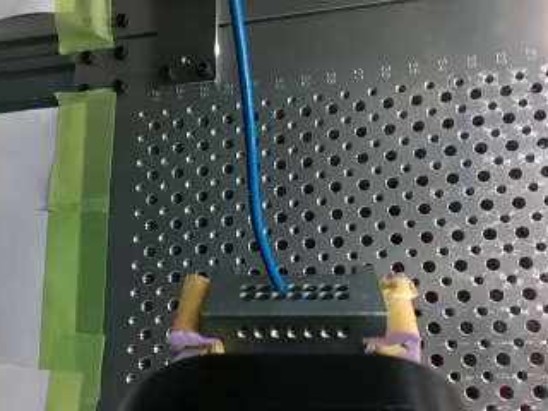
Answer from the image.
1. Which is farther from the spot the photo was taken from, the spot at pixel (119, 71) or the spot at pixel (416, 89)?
The spot at pixel (119, 71)
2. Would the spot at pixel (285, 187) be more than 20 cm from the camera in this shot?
Yes
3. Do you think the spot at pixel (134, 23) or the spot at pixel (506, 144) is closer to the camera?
The spot at pixel (506, 144)
